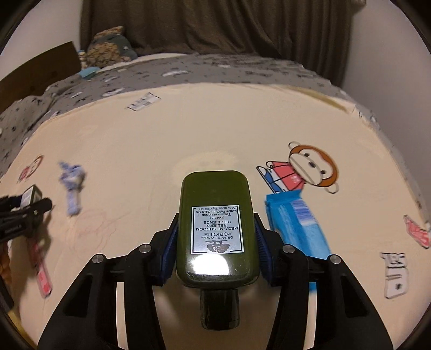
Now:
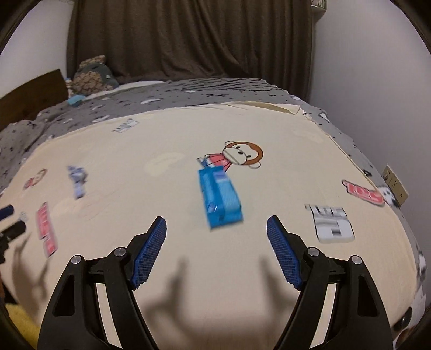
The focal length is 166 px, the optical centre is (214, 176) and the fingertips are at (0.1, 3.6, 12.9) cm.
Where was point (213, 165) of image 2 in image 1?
[282, 183]
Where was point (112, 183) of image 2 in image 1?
[123, 197]
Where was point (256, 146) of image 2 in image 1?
[327, 156]
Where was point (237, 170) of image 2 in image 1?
[314, 195]
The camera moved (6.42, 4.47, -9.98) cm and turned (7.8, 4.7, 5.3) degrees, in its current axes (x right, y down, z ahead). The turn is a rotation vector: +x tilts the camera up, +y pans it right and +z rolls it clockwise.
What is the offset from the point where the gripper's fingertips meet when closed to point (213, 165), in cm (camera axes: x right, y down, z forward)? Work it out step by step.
Match in image 1: (282, 183)
Lens distortion: small
With the camera's turn undone = (282, 183) rotated by (-7.8, -4.7, -5.3) degrees = (269, 200)
Disparity in x = 269 − 213 = 56 px
Pixels from centre = 269 − 214 = 55 px
Depth = (focal length × move right − pixels from centre × move ahead) ÷ disparity = (166 × 6.42 − 55 × (-9.98)) ÷ 56 = (1065.72 − (-548.9)) ÷ 56 = 1614.62 ÷ 56 = 28.8 cm
Right of the camera ≈ -0.3 cm
Down from the camera ≈ -2.0 cm
From the fingertips = (right, down, depth) − fingertips = (-0.3, -2.0, 28.8) − (0.1, 3.6, 12.9) = (-0.4, -5.6, 15.9) cm
Between the fingers? no
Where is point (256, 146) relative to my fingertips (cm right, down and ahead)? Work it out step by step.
Match in image 1: (327, 156)
Lens distortion: too large to triangulate
Depth by eye ≈ 32.1 cm
Right of the camera ≈ 8.4 cm
Down from the camera ≈ -6.1 cm
From the fingertips = (right, down, depth) − fingertips = (8.4, -6.1, 32.1) − (0.1, 3.6, 12.9) = (8.3, -9.7, 19.2) cm
Between the fingers? no
